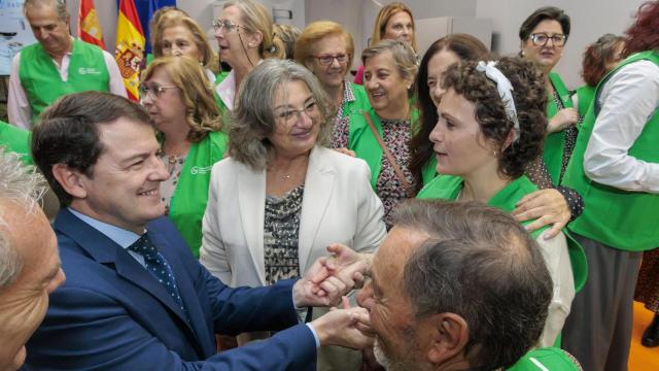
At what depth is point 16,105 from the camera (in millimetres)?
4004

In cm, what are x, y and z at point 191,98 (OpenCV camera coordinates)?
(-72, -45, 253)

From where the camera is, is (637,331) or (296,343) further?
(637,331)

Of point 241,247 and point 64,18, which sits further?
point 64,18

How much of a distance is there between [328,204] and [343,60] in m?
1.50

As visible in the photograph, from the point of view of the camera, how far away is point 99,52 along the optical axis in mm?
4223

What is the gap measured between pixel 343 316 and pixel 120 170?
2.59 ft

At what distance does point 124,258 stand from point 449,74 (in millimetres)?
1200

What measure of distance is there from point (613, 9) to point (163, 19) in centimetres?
445

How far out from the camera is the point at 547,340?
1397 millimetres

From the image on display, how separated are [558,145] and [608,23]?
3.03 metres

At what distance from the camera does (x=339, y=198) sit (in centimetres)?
205

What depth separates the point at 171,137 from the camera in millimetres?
2590

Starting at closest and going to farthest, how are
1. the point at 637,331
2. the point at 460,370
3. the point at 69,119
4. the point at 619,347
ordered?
the point at 460,370, the point at 69,119, the point at 619,347, the point at 637,331

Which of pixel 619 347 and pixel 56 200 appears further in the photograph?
pixel 619 347

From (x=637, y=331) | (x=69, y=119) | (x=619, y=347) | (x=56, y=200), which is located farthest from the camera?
(x=637, y=331)

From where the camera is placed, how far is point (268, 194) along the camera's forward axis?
6.88 ft

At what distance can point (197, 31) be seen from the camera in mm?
3676

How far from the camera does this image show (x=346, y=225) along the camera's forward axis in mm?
2037

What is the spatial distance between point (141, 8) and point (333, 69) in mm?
3911

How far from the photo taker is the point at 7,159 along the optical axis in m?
1.02

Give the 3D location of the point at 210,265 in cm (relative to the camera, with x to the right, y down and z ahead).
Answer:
(-53, 36, 219)

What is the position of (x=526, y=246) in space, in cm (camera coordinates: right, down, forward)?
(41, 13, 102)
